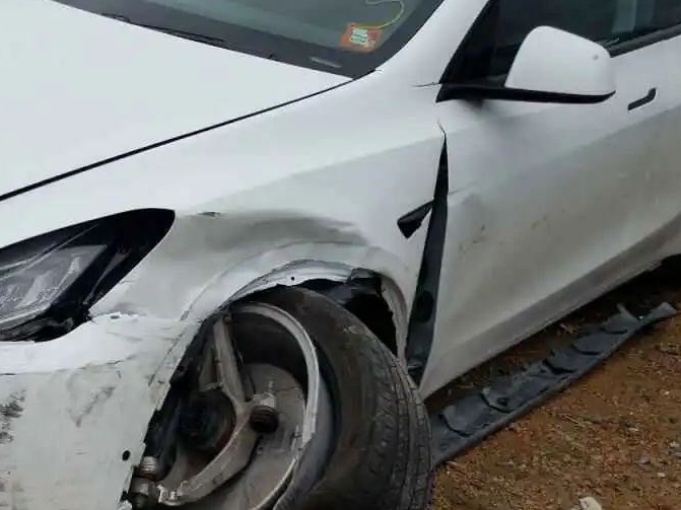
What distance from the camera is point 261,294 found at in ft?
7.39

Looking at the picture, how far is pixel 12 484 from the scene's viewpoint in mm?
1860

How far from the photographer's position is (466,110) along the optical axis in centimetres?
273

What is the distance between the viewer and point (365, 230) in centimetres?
242

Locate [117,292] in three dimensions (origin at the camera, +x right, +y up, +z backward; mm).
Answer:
(-387, -65, -1917)

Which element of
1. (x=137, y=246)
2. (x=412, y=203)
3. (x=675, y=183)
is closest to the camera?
(x=137, y=246)

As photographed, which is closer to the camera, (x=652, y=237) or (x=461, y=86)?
(x=461, y=86)

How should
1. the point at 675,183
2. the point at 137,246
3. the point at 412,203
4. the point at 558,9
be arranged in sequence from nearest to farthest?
1. the point at 137,246
2. the point at 412,203
3. the point at 558,9
4. the point at 675,183

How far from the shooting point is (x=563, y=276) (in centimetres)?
336

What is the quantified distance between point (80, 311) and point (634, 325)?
2.80 m

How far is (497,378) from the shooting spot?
370cm

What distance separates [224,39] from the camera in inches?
104

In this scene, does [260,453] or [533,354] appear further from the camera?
[533,354]

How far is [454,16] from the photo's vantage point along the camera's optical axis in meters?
2.71

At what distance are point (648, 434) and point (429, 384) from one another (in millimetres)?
991

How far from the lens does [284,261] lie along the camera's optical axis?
2.24 meters

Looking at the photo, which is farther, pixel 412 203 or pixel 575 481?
pixel 575 481

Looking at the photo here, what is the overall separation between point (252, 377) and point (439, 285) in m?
0.66

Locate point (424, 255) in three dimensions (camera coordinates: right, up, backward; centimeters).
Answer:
(19, 0, -265)

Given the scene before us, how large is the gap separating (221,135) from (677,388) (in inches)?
91.9

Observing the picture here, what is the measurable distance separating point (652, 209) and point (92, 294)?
7.76ft

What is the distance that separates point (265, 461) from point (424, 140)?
846mm

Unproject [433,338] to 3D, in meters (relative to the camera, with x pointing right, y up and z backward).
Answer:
(0.23, -0.21, -2.80)
